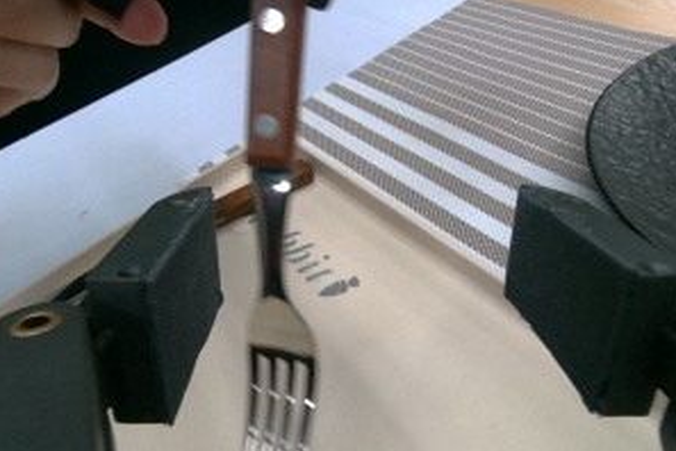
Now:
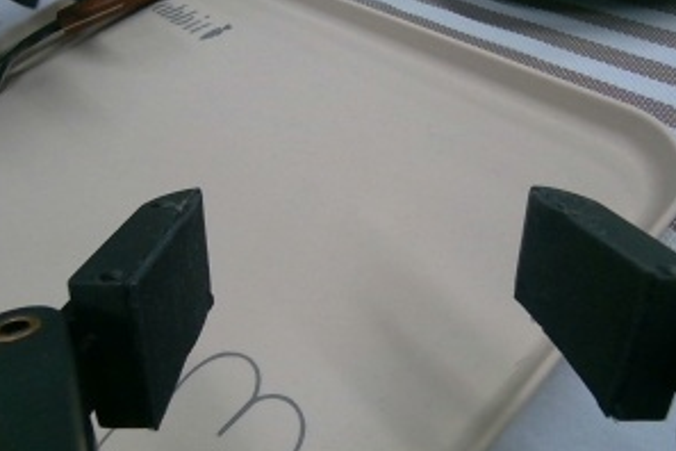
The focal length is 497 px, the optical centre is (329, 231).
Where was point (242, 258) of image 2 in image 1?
out of view
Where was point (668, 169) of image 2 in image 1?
out of view
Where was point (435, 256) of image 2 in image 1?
out of view
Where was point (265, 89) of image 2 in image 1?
[413, 413]
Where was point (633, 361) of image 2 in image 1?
on the gripper
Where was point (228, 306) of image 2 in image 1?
out of view
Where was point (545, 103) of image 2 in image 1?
out of view
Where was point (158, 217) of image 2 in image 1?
on the gripper
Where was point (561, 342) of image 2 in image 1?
on the gripper
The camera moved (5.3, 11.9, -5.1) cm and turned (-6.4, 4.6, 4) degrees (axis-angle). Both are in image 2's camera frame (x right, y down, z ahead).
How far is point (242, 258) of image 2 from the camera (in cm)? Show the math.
In image 1: out of view, so can't triangulate
Depth by eye ≈ 19.3 cm
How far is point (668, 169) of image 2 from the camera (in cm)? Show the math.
In image 1: out of view, so can't triangulate
Depth by eye ≈ 16.8 cm
